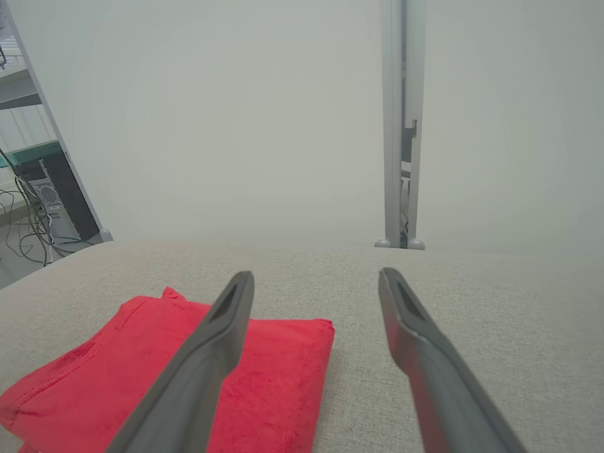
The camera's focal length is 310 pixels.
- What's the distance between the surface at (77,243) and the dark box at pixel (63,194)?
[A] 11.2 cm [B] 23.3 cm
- B
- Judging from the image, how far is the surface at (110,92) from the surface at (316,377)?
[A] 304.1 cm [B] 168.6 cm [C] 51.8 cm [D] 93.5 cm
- D
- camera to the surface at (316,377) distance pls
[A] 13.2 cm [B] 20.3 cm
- B
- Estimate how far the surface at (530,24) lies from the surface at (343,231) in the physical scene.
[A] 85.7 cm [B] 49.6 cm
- B
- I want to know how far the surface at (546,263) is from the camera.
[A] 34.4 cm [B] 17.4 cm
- A
